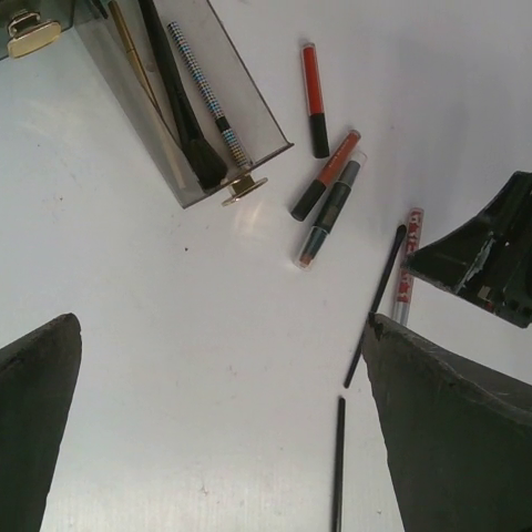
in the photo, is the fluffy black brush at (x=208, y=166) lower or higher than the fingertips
higher
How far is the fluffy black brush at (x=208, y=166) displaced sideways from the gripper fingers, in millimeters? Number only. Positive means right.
-12
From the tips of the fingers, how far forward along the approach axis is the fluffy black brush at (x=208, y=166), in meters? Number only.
0.223
